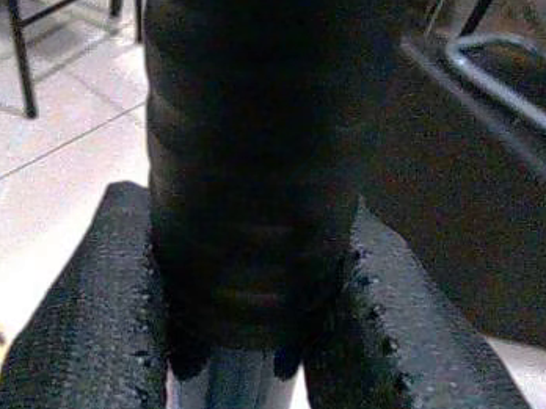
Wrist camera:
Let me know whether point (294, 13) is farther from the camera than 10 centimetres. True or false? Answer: false
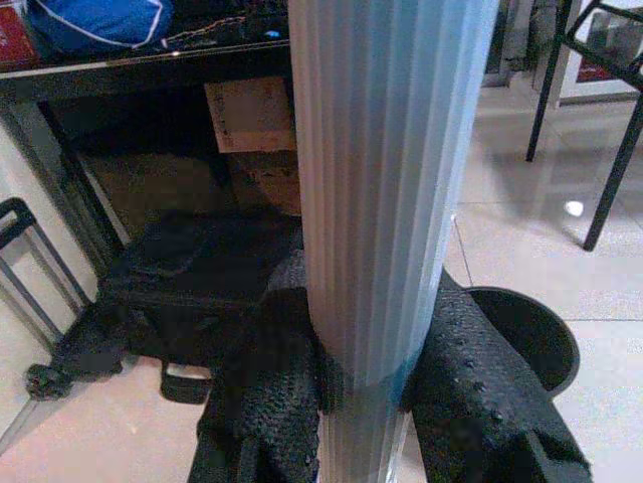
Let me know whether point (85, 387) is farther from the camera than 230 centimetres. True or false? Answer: false
